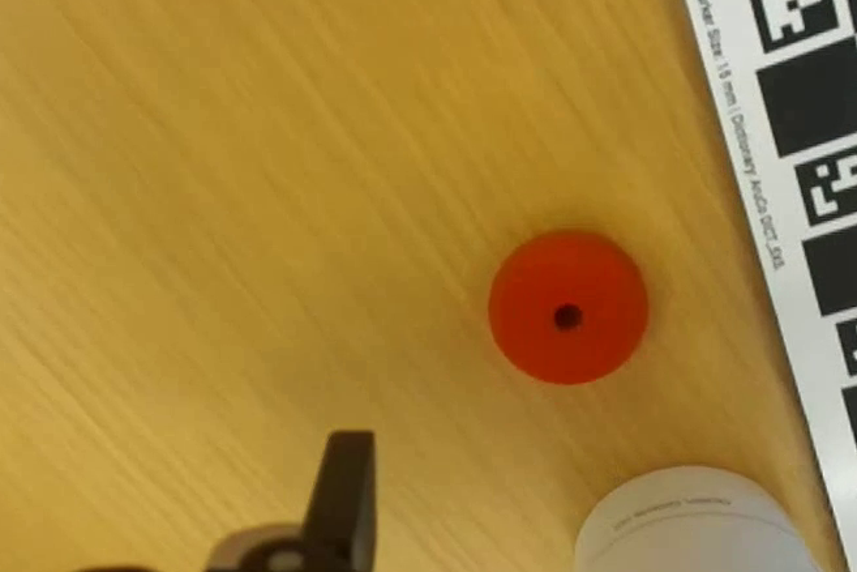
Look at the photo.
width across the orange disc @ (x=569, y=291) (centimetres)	3.7
